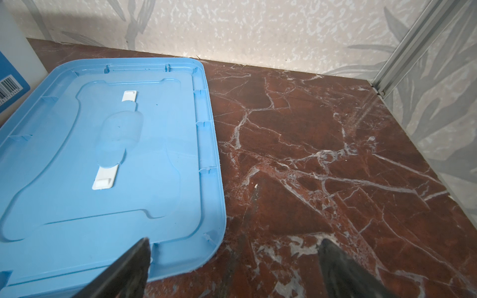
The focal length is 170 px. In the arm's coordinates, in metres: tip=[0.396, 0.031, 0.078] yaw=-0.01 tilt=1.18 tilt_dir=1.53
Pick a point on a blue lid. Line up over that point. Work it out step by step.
Blue lid: pixel (103, 154)
Going straight down, the gripper lands at: (224, 267)
Gap right in the image ≈ -0.147 m
Gap up in the image ≈ 0.106 m
Image right, in the arm's axes = (cos(yaw), sin(yaw)) = (cos(-0.01), sin(-0.01)) = (1.000, -0.010)
Image up, in the arm's axes = (-sin(yaw), cos(yaw)) = (0.010, 1.000)
Move = gap right × image right + gap up × image up = -0.147 × (1.000, -0.010) + 0.106 × (0.010, 1.000) = (-0.146, 0.107) m
Goal = tip + move = (0.396, 0.031) + (-0.146, 0.107) = (0.250, 0.138) m
Distance to move = √((-0.146)² + 0.107²) = 0.181 m
Lined up already (within 0.02 m)? 0.181 ≥ 0.02, so no
